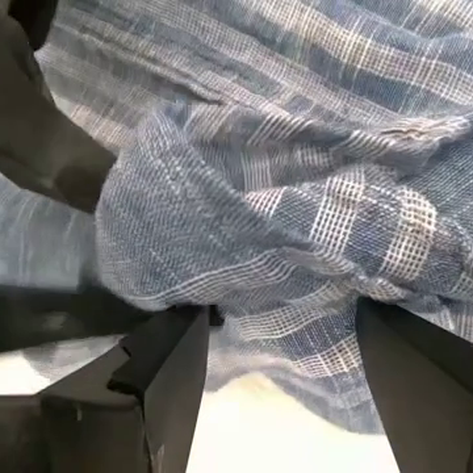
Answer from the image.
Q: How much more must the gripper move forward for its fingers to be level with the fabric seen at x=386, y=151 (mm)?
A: Something like 7 mm.
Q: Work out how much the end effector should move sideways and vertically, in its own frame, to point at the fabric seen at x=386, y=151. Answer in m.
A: Go 0.024 m to the right and 0.039 m up.
